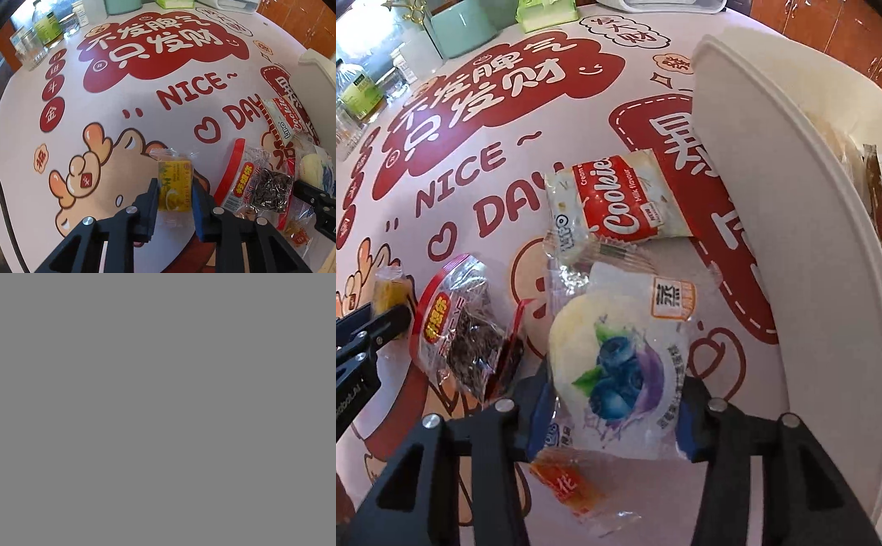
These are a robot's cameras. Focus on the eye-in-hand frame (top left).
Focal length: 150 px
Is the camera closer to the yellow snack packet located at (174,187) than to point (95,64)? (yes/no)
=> yes
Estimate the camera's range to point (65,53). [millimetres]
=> 231
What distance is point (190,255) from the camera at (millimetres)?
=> 98
